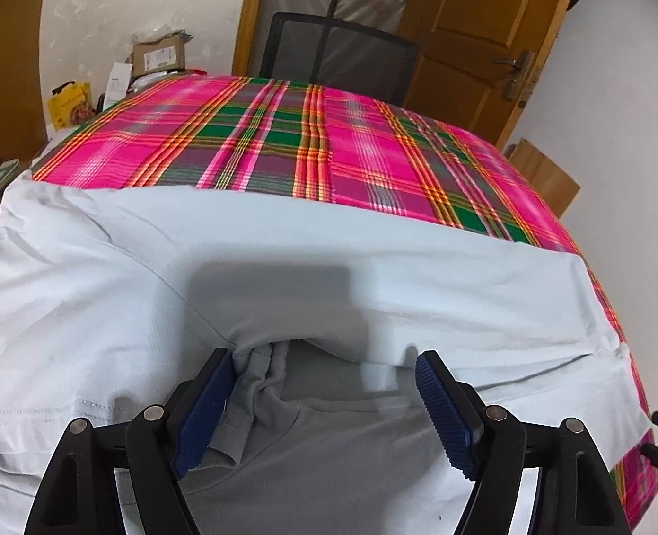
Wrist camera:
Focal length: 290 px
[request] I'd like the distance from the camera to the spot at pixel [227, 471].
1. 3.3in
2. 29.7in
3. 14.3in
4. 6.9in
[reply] 1. 3.3in
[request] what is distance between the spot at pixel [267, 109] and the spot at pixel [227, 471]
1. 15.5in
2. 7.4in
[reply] 1. 15.5in
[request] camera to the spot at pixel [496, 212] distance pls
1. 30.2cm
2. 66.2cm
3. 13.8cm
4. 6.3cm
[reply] 1. 30.2cm
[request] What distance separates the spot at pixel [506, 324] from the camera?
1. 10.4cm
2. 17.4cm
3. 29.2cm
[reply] 2. 17.4cm
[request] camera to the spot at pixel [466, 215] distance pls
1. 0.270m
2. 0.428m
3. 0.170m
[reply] 1. 0.270m
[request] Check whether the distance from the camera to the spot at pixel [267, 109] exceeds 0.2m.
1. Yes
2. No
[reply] 1. Yes
